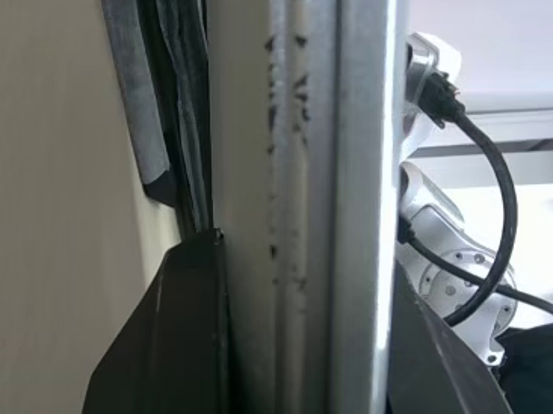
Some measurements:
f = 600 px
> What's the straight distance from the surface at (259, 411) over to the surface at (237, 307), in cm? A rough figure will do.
1
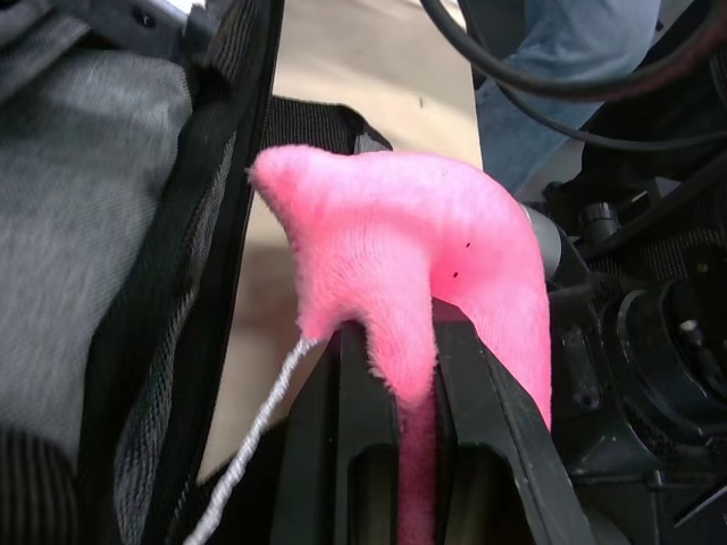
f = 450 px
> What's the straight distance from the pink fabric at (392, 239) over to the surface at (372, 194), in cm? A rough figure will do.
1
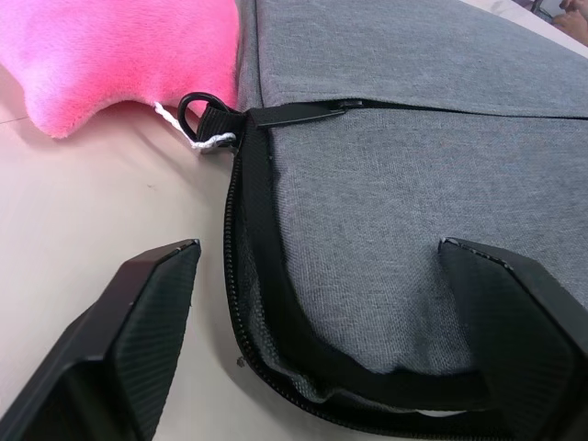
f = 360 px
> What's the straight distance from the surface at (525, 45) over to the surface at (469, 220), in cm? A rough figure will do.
15
